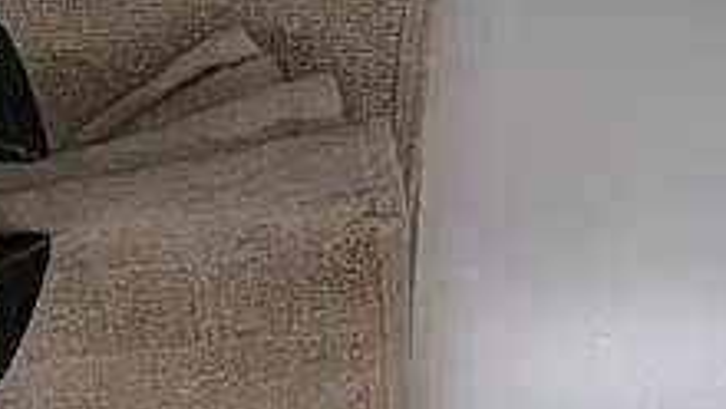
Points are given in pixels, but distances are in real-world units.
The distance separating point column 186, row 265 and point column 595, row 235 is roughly 14.6 cm.
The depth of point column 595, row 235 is 26.5 cm.
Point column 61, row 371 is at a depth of 21.5 cm.
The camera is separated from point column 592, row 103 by 24.3 cm.
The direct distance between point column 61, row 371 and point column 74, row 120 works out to 7.9 cm.
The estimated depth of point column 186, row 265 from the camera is 20.9 cm.
